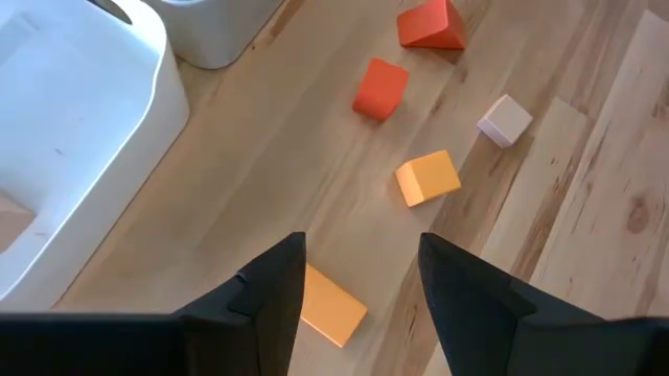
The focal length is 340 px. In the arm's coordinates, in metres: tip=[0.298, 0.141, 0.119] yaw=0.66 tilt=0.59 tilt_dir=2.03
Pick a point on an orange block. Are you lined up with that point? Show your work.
Orange block: at (329, 306)
Spot straight below the gripper: (327, 260)
Gap right in the picture ≈ 0.000 m
Gap up in the picture ≈ -0.029 m
Picture right, in the arm's axes = (cos(yaw), sin(yaw)) = (cos(0.66), sin(0.66)) = (0.790, 0.613)
Picture up, in the arm's axes = (-sin(yaw), cos(yaw)) = (-0.613, 0.790)
Move = gap right × picture right + gap up × picture up = 0.000 × (0.790, 0.613) + (-0.029) × (-0.613, 0.790) = (0.018, -0.023) m
New position = tip + move = (0.298, 0.141) + (0.018, -0.023) = (0.316, 0.118) m
Length of the move = √(0.018² + (-0.023)²) = 0.029 m
Lined up (within 0.02 m)? 0.029 ≥ 0.02, so no
